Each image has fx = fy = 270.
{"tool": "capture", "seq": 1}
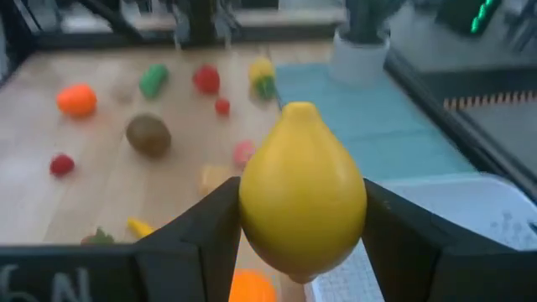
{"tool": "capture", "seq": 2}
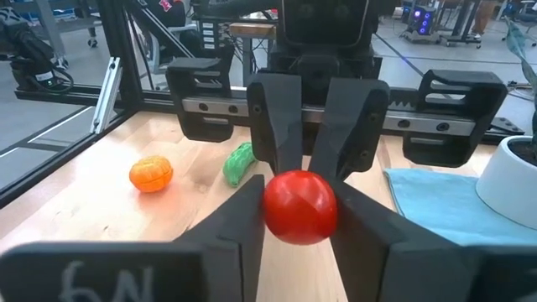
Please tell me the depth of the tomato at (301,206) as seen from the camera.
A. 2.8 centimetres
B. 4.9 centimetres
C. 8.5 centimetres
C.
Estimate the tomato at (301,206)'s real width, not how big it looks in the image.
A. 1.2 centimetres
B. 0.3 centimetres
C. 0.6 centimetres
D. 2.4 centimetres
D.
